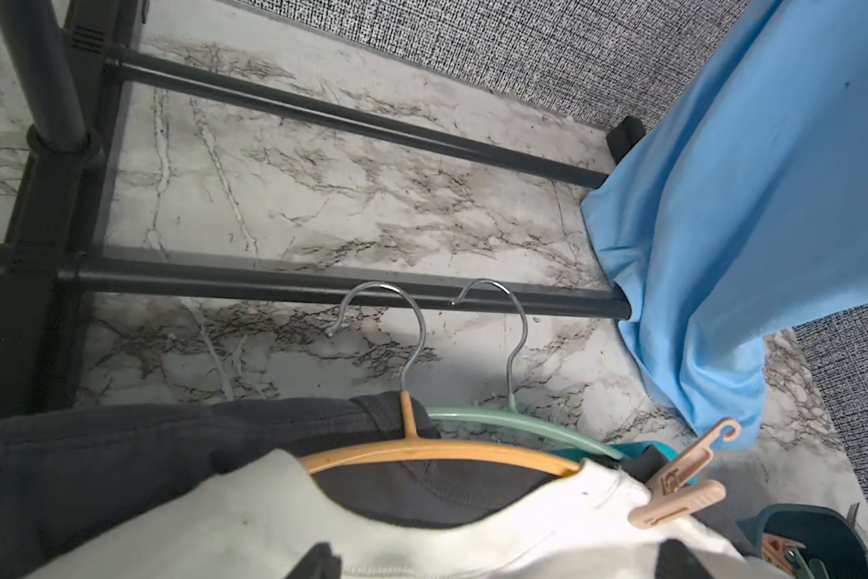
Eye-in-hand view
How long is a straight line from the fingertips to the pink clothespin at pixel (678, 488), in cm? 20.3
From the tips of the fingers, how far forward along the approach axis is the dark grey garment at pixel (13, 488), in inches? 1.6
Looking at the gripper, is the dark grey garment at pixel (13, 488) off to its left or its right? left
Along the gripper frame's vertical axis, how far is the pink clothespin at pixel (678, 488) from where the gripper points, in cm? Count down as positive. 11.9
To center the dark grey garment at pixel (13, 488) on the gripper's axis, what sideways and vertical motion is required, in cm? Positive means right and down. -14.3, 2.5
